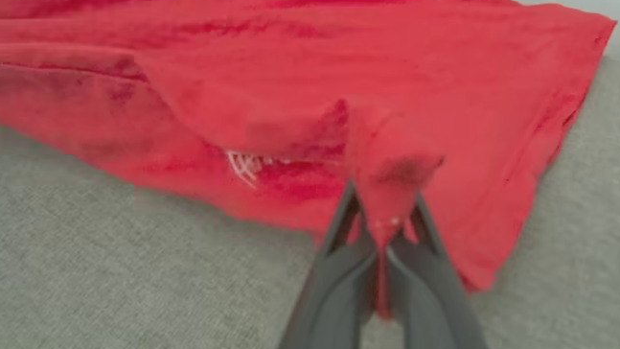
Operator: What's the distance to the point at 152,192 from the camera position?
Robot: Approximately 0.224 m.
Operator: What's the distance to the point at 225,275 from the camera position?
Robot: Approximately 0.194 m.
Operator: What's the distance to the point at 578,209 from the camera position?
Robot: Approximately 0.197 m.
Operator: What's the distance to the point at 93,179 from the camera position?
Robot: Approximately 0.231 m.
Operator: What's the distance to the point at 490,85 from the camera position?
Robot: Approximately 0.247 m.
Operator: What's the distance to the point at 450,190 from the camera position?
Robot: Approximately 0.199 m.
